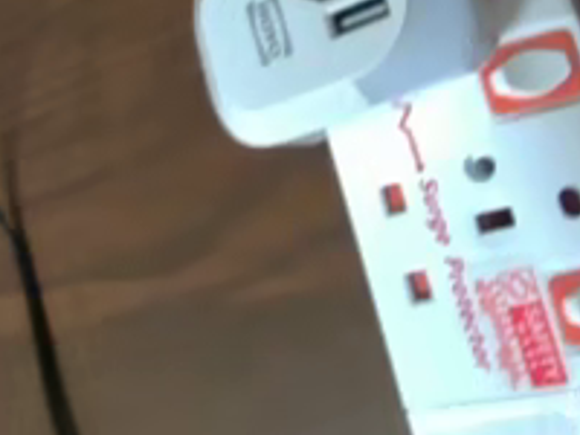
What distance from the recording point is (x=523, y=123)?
0.765 ft

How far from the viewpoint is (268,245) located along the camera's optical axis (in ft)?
0.96

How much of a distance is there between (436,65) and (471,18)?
0.48 inches

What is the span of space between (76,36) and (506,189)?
159 millimetres

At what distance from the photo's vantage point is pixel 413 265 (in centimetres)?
24.6

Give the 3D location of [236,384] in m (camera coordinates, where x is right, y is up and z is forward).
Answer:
(-0.018, -0.051, 0.301)

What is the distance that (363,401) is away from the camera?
0.28 m

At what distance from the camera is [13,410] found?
0.34 metres

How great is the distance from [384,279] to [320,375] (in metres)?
0.05

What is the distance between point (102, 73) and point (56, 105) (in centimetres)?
2.3

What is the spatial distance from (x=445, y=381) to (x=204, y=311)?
8.8 cm

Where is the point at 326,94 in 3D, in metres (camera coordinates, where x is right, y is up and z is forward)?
(0.008, 0.028, 0.218)

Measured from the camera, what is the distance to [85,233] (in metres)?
0.32

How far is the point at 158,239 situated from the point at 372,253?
0.286 feet

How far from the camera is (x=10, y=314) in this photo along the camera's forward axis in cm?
34.1

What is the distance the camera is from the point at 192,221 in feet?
1.00

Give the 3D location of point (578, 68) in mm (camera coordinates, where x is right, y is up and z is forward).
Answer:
(65, 35, 232)

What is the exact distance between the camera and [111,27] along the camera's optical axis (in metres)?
0.31
